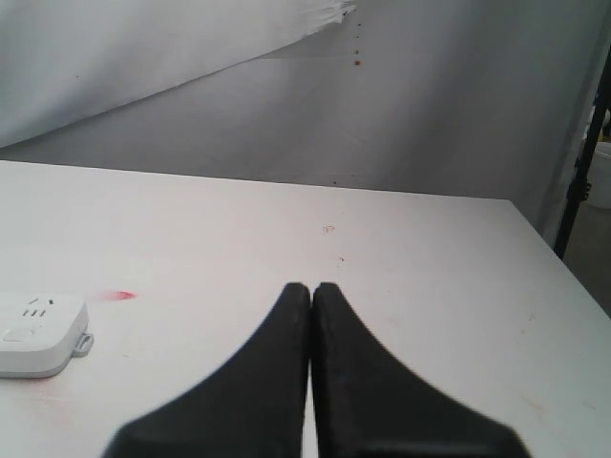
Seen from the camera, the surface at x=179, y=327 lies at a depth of 407 mm.
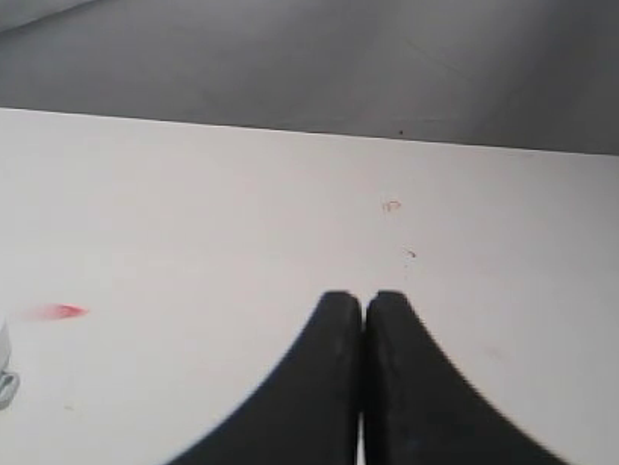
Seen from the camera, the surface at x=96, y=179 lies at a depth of 601 mm.
